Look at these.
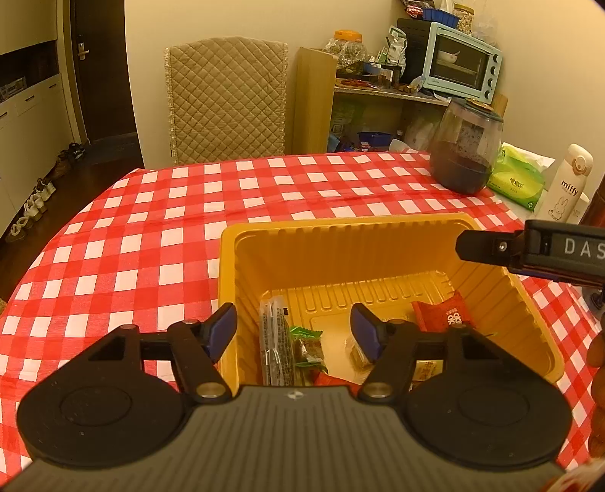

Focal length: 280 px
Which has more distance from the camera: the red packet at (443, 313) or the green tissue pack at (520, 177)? the green tissue pack
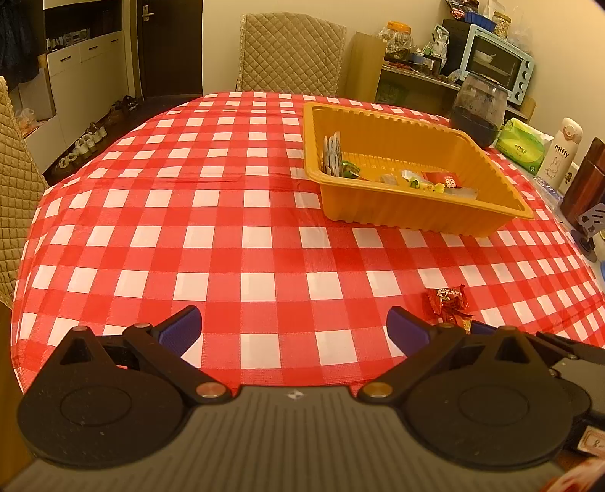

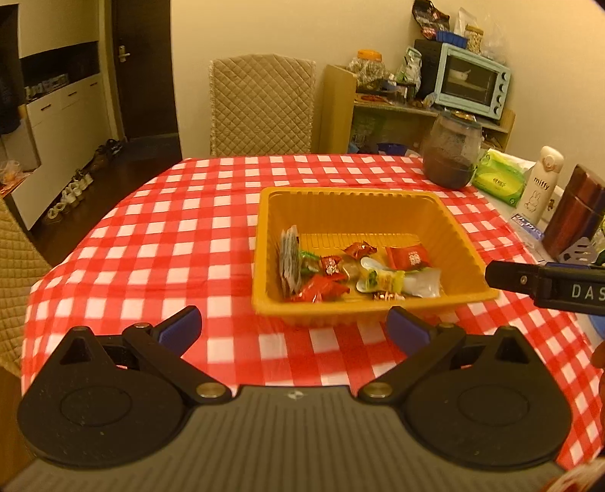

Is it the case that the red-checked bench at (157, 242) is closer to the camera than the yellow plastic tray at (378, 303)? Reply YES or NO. NO
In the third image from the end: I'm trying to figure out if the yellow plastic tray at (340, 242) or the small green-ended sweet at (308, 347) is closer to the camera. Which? the small green-ended sweet
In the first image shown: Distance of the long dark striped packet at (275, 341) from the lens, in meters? 0.193 meters
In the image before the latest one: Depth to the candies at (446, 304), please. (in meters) 0.220 meters
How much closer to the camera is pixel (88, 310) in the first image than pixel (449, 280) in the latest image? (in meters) 0.116 meters
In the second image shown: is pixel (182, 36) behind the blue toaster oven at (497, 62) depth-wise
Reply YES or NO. YES
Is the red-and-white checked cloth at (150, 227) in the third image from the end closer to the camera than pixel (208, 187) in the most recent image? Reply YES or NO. YES
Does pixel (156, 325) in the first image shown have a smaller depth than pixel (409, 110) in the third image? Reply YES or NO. YES
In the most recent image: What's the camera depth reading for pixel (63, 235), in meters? 1.471 meters
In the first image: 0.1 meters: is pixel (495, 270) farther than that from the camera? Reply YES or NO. YES
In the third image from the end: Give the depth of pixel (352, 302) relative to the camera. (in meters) 0.277 meters
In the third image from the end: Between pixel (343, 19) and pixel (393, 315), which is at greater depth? pixel (343, 19)
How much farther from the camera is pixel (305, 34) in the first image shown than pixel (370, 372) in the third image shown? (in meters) 0.687 meters
